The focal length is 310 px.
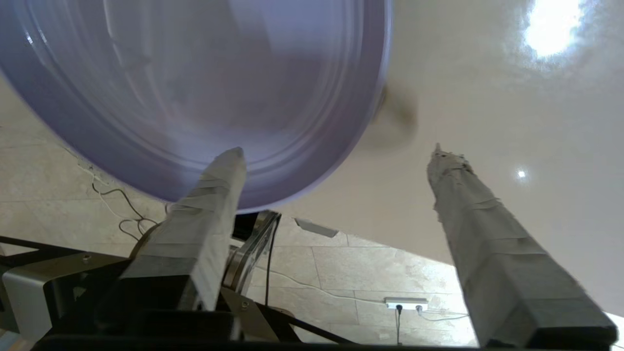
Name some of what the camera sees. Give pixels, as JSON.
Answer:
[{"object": "plate", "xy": [195, 87]}]

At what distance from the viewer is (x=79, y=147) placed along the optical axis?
180 millimetres

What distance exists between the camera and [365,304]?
174.6 centimetres

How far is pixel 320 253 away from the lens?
160.2cm

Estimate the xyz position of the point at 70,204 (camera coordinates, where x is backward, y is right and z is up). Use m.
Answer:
(-1.753, -1.356, -0.147)

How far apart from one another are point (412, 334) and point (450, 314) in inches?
11.42

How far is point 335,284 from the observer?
5.589ft

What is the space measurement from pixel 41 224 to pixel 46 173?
1.561 ft

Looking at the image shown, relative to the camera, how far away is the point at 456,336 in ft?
5.701

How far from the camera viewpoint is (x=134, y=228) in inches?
69.20

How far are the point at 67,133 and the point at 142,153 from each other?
0.040 meters

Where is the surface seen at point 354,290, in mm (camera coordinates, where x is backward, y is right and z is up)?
(-1696, 234, -611)

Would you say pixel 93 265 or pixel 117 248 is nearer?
pixel 93 265

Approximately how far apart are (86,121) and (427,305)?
1771 millimetres

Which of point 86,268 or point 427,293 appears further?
point 427,293

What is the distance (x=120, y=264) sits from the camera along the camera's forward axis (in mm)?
423

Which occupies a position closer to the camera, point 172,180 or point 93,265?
point 172,180

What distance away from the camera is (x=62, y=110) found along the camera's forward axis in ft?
0.584
